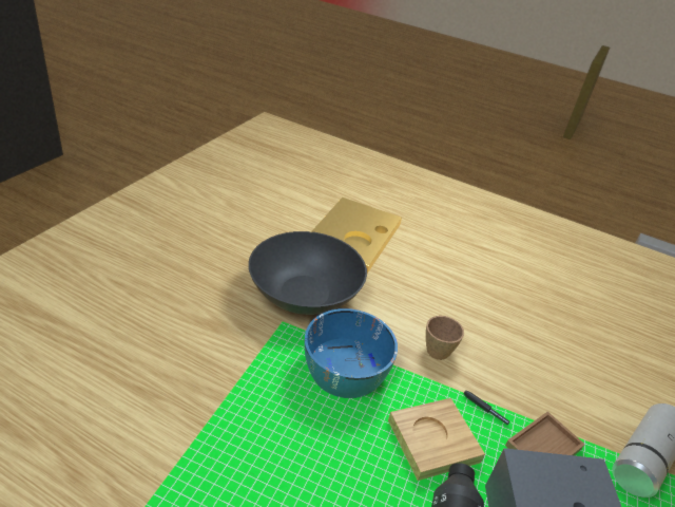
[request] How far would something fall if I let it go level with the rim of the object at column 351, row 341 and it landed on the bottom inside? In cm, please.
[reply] 4.8
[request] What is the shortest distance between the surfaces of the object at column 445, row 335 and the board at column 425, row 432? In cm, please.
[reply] 7.8
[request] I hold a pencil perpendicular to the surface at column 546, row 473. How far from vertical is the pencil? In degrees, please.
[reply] 0
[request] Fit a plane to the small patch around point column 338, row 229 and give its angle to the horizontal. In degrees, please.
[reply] 0
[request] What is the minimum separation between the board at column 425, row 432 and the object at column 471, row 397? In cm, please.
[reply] 3.1
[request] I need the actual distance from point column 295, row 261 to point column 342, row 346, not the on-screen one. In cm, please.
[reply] 19.7
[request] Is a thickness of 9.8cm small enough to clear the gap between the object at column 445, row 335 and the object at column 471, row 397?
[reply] nope
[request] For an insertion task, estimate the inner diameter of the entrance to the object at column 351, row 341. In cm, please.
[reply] 12.0
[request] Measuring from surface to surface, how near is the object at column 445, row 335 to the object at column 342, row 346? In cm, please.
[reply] 5.8
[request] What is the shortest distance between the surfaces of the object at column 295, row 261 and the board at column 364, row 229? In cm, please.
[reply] 2.7
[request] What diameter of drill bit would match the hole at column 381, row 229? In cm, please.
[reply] 2.5
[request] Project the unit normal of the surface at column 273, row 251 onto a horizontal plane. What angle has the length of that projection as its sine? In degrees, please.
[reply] 58
